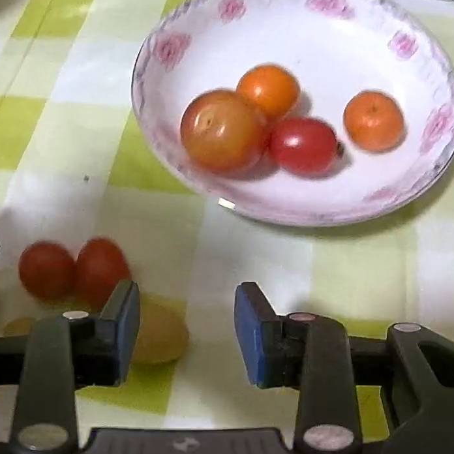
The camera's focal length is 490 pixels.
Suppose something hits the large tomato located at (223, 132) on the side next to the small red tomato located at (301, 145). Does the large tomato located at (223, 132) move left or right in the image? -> Left.
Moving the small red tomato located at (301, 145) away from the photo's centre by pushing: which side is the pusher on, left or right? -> Left.
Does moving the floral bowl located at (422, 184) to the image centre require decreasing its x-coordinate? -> Yes.
